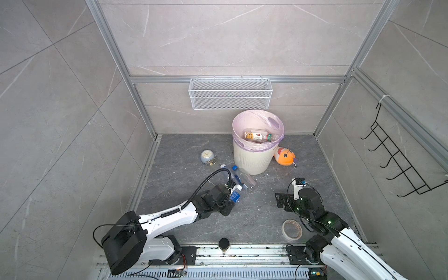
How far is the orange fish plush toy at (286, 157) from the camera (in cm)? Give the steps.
Real span ≈ 10.0 cm
Endpoints: (283, 165), (288, 149)
Span in pixels = √((288 - 283)² + (165 - 149)²) = 17 px
Focal length ≈ 170 px
Depth = focal length × real span / span in pixels = 170 × 10.0 / 17 = 100.0 cm
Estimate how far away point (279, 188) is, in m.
0.967
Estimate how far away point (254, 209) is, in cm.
88.9
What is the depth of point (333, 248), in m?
0.628
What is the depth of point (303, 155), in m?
1.117
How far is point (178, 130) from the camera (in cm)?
123.9
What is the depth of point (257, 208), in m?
0.896
